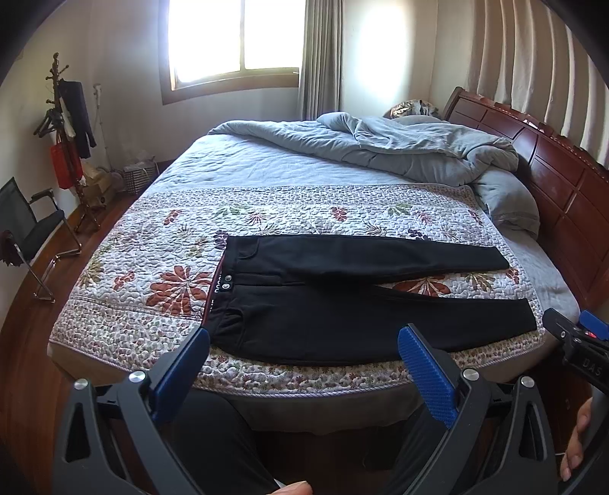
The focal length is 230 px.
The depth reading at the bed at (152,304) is 18.8 inches.
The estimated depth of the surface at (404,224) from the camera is 30.0 inches.
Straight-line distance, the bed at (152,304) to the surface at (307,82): 86.7 inches.
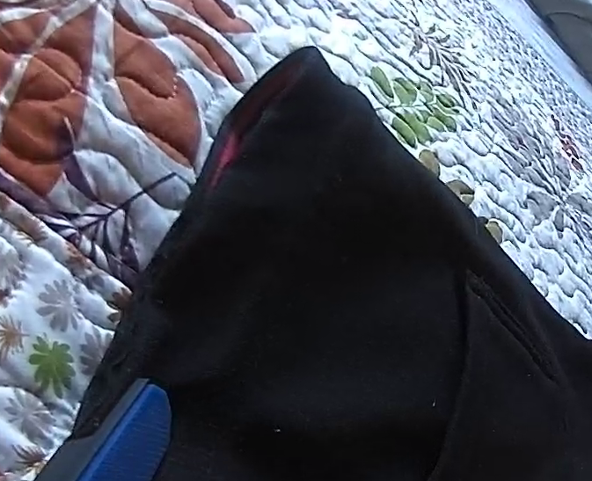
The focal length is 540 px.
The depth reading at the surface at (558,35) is 39.1 inches.
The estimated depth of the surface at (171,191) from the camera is 7.8 inches.
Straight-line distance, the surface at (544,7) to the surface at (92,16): 42.3 inches.
